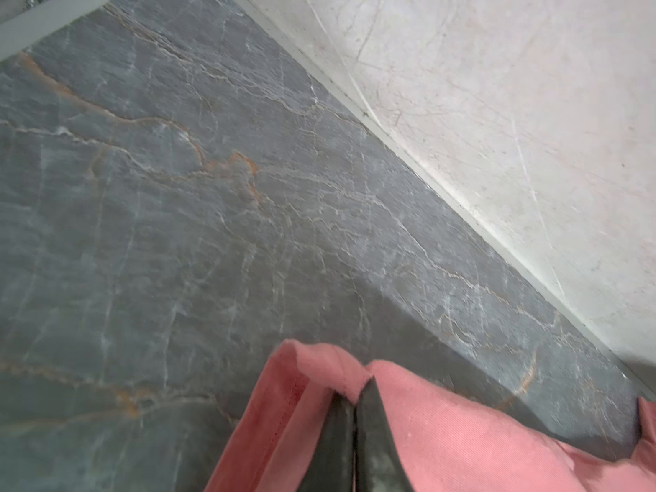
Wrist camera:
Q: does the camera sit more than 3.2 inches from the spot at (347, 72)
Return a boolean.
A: true
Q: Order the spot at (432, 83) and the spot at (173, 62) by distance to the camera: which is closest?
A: the spot at (173, 62)
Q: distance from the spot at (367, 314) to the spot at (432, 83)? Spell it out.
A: six inches
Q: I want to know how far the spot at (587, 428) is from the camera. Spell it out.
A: nine inches
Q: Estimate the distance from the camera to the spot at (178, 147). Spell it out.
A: five inches
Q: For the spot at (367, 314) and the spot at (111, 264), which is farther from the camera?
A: the spot at (367, 314)
